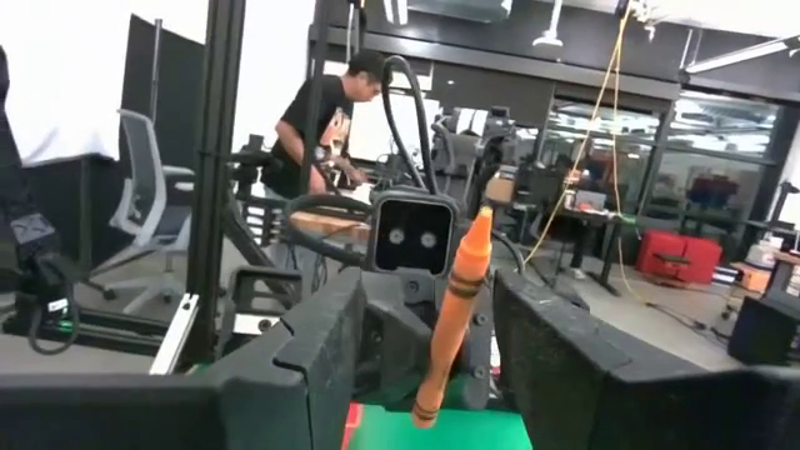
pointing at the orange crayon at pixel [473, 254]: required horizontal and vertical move Shift it 0.3in right and 0.5in up.
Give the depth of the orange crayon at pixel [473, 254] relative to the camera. Somewhere near 3.9in.
